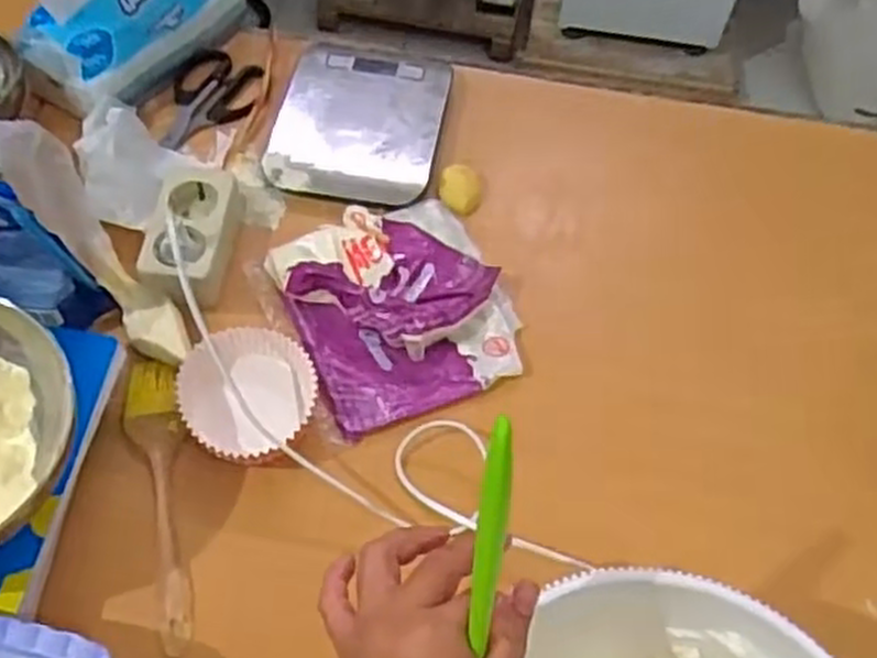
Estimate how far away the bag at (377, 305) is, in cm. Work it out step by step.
Edges: (348, 205), (440, 408)
Real size ~ 16.5 cm
Apparent size = sqrt((440 - 348)**2 + (408 - 205)**2) = 223 px
Focal length ~ 880 px
Depth = focal length * real size / apparent size = 880 * 16.5 / 223 = 65.1 cm
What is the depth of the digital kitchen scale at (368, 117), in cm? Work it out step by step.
Edges: (277, 114), (439, 139)
Real size ~ 14.0 cm
Apparent size = sqrt((439 - 277)**2 + (139 - 114)**2) = 164 px
Depth = focal length * real size / apparent size = 880 * 14.0 / 164 = 75.1 cm
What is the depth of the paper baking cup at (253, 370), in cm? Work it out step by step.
Edges: (176, 393), (317, 393)
Real size ~ 9.7 cm
Apparent size = 317 - 176 = 141 px
Depth = focal length * real size / apparent size = 880 * 9.7 / 141 = 60.5 cm
